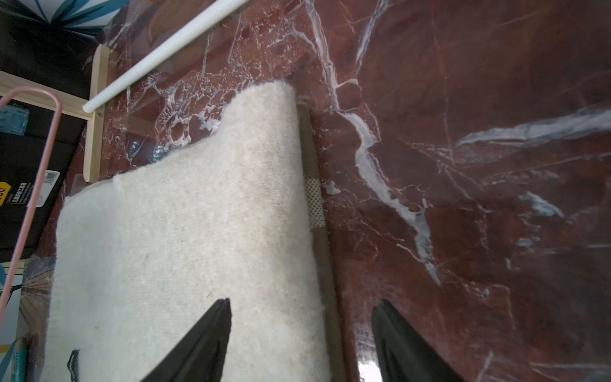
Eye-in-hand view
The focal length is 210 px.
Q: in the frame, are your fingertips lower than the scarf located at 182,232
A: yes
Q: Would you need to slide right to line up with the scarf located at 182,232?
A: no
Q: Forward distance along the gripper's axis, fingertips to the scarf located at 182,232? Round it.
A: about 9 cm
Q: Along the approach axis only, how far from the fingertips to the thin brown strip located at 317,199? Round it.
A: about 7 cm
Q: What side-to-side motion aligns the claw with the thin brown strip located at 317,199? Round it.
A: 1 cm right
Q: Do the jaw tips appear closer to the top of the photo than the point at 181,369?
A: yes
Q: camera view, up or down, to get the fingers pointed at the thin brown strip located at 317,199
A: up
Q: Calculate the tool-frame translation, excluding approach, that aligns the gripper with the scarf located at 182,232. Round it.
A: 11 cm left; 3 cm down
